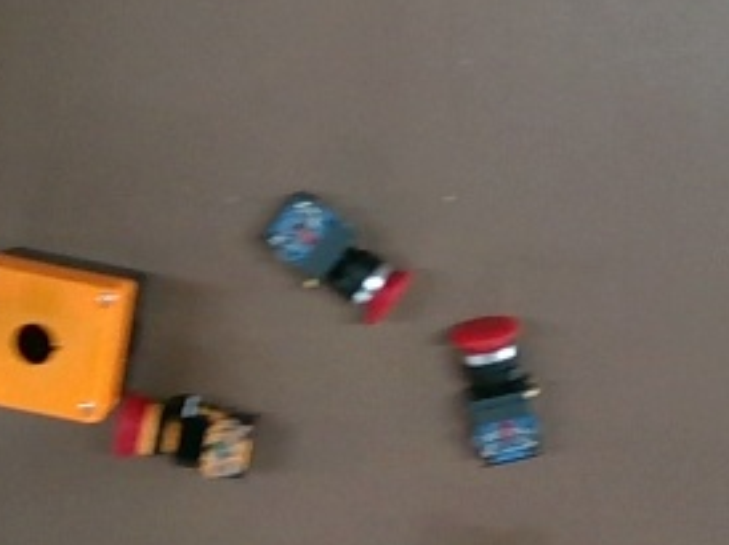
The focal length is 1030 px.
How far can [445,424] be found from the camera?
23.31 inches

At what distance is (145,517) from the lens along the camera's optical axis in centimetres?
60.3

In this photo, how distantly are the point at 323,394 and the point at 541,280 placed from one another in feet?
0.458

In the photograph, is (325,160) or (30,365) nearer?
(30,365)

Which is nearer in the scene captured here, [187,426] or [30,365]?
[30,365]

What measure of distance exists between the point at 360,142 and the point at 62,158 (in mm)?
163

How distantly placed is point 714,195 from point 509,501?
211mm

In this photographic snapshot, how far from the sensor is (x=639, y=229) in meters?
0.573

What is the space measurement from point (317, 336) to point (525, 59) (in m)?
0.191

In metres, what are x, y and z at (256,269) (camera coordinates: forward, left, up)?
(0.579, 0.060, 0.001)

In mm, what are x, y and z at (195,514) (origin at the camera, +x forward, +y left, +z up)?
(602, 98, -141)

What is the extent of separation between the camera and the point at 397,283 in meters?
0.561

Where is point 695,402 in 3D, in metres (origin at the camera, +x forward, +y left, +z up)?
(0.589, -0.192, -0.075)

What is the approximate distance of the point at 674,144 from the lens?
1.857ft

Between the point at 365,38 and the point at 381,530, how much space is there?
28.1cm

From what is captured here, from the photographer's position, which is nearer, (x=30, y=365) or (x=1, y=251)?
(x=30, y=365)

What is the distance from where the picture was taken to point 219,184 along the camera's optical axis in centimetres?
57.2

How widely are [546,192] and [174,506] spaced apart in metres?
0.280

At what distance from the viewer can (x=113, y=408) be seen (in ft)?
1.937

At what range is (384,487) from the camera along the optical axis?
1.964 ft

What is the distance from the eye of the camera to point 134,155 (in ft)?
1.869
